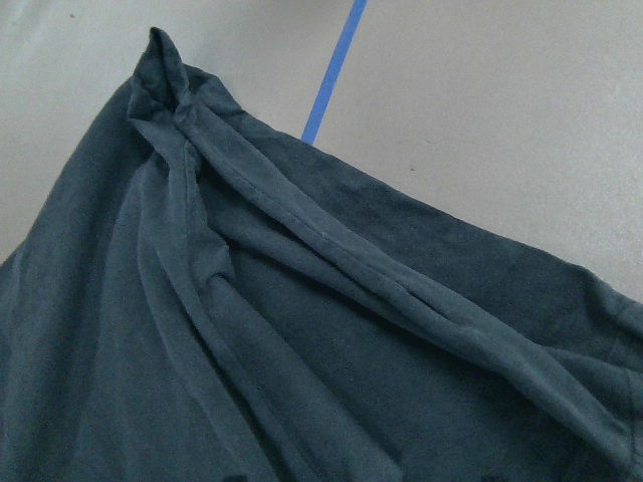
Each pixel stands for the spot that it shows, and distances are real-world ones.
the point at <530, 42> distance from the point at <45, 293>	339mm.
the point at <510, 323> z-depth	231mm.
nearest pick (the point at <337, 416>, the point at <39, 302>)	The point at <337, 416>.
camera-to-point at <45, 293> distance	282mm.
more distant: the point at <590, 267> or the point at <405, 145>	The point at <405, 145>.
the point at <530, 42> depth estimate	293mm.
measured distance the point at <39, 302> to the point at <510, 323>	271mm.
